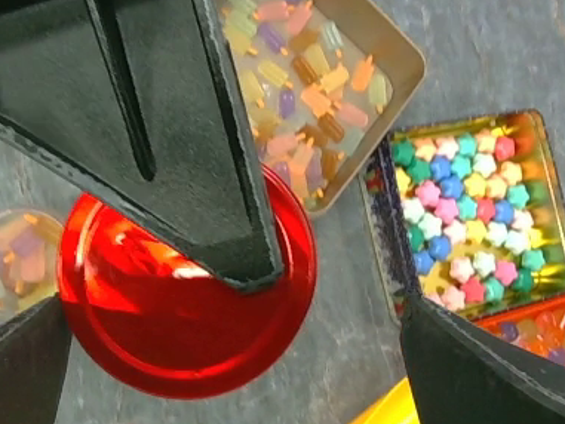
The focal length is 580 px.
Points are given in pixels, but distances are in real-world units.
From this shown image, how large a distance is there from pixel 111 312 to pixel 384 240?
0.392 metres

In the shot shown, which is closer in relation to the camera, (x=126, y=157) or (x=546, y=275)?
(x=126, y=157)

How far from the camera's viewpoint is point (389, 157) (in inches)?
19.19

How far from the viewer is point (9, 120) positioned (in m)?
0.131

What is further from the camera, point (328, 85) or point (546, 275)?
point (546, 275)

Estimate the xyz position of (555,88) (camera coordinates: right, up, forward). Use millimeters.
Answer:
(285, 129, 630)

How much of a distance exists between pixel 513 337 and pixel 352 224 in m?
0.191

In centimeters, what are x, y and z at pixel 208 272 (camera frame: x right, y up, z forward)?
(-1.7, -1.4, 13.4)

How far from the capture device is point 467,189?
555 mm

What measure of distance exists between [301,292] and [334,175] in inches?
15.03

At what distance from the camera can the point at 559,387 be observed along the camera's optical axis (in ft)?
0.308

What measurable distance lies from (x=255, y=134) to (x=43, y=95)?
1.195 ft

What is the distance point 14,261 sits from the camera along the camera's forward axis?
1.205ft

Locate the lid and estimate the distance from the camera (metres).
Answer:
[171,315], 0.139 metres

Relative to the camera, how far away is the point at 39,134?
0.132 m

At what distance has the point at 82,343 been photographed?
138mm

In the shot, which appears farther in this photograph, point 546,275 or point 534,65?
point 534,65

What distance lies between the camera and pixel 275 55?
1.694 ft
